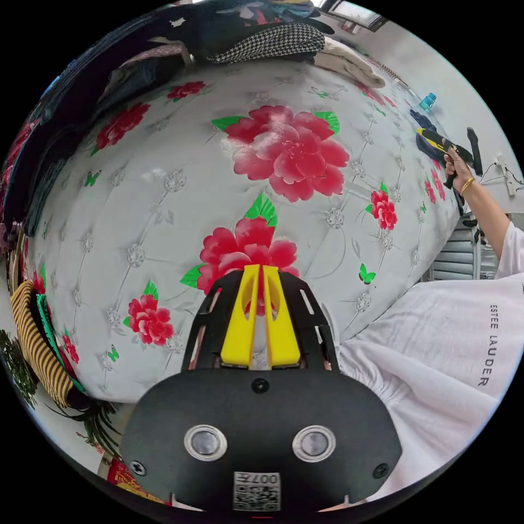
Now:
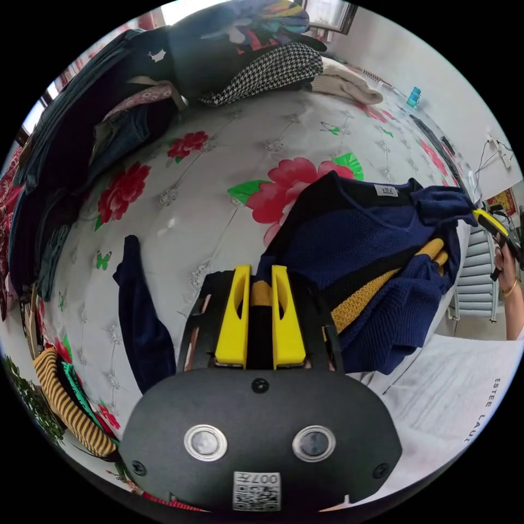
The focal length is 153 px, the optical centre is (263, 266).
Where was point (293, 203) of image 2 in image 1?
[265, 133]
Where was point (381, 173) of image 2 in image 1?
[360, 133]
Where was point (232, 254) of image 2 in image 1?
[203, 164]
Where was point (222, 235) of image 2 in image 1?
[199, 151]
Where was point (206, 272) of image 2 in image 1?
[178, 177]
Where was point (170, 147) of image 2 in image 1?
[170, 91]
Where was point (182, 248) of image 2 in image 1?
[162, 160]
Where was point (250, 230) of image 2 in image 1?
[223, 148]
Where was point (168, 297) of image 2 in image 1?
[141, 199]
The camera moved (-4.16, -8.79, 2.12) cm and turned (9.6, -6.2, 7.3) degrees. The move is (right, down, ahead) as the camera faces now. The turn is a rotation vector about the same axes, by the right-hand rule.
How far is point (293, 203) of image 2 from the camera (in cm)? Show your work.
In image 1: (265, 133)
Lens distortion: too large to triangulate
Depth by eye ≈ 20.7 cm
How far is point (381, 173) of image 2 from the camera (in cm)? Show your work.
In image 1: (360, 133)
Lens distortion: too large to triangulate
Depth by eye ≈ 22.4 cm
